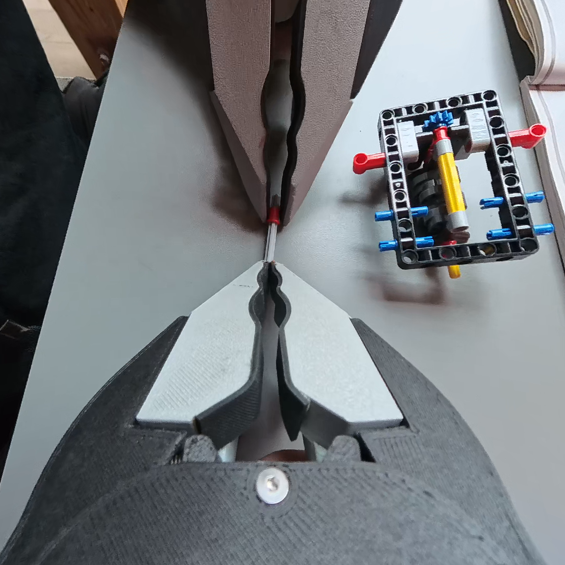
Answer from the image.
At what distance from the camera does pixel (126, 282) appear, in millimeters? Leave out the unit.
148
I'm checking: pixel (315, 274) further than 100 millimetres from the camera? True or false?
true
If I drew a straight line from pixel (420, 179) to pixel (563, 141), how long would it be, in millimeters? Leave out the unit.
99
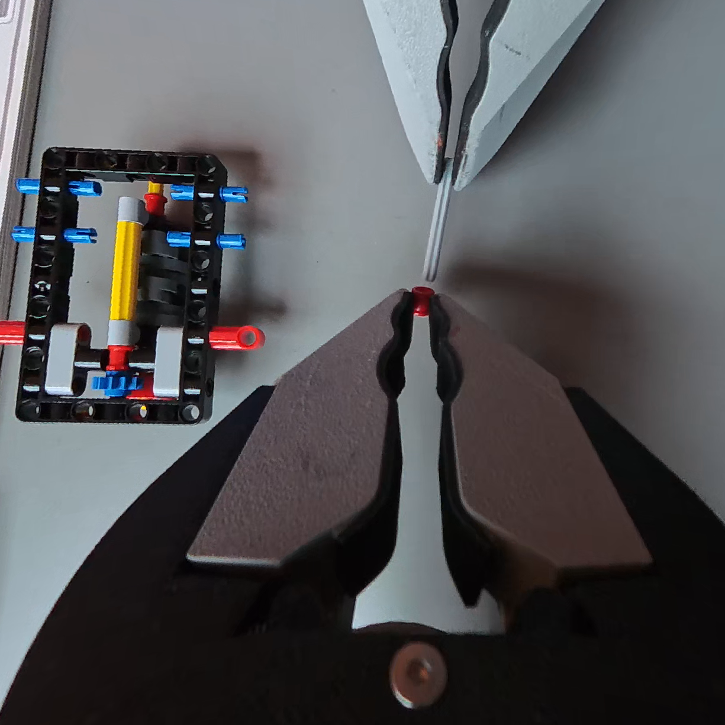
At what distance from the camera does pixel (50, 570) appear, in millimeters? Leave out the unit.
198
I'm checking: pixel (339, 182) further than 400 millimetres from the camera? True or false?
false
If I drew a straight line from pixel (339, 182) to pixel (50, 570), how long would it be, in millimeters? Leave out the unit.
178
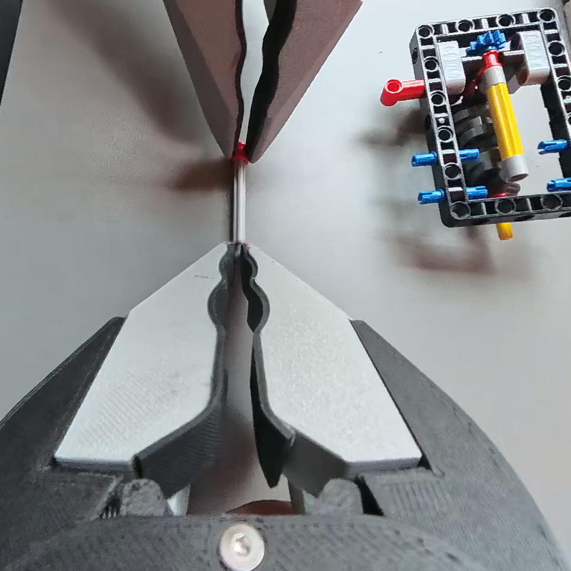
At what distance from the camera does pixel (470, 451) appear, in millimeters? Leave out the unit.
71
I'm checking: pixel (364, 45) further than 100 millimetres from the camera? True or false?
true
If I drew a straight line from pixel (401, 464) to pixel (364, 45), how long would it be, in millimeters? Leave out the unit.
193
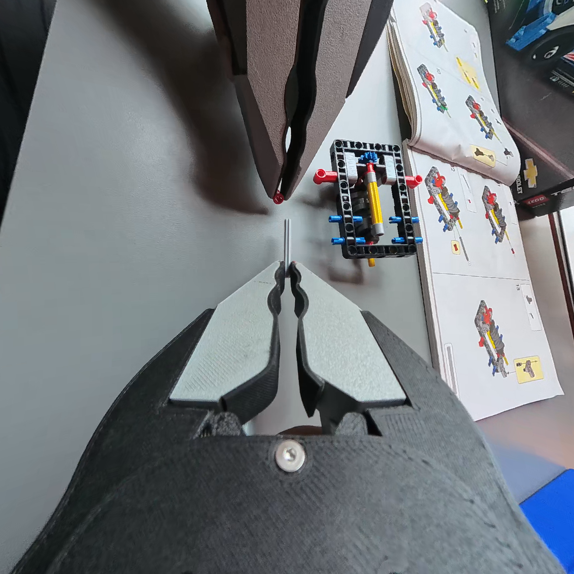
At what distance from the camera does pixel (246, 267) appear, in millimeters? Leave out the unit.
158
I'm checking: pixel (349, 90) further than 60 millimetres from the camera? True or false?
true
If I drew a straight line from pixel (481, 159) to pixel (545, 330), how long would it be, in millimeters? Leave out the unit.
226
